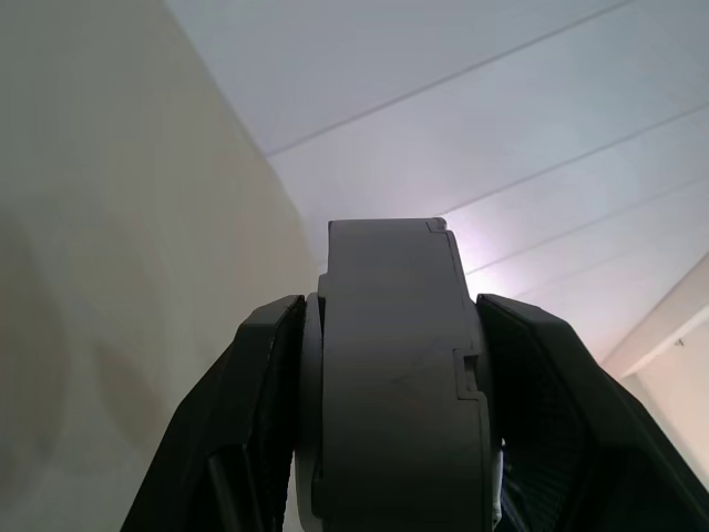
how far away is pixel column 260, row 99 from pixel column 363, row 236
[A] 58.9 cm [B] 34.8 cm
[A]
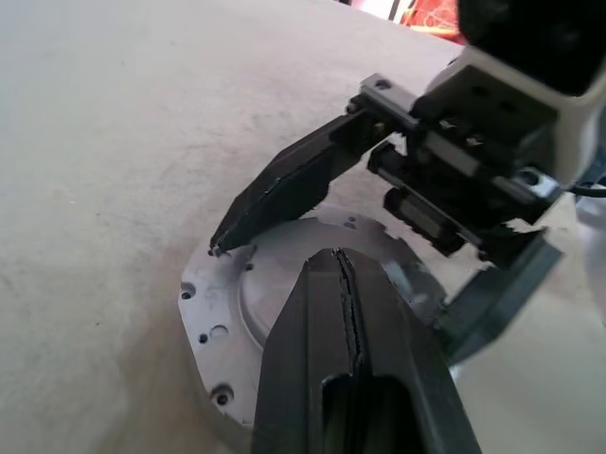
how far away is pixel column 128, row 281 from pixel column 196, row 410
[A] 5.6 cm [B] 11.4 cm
[A]
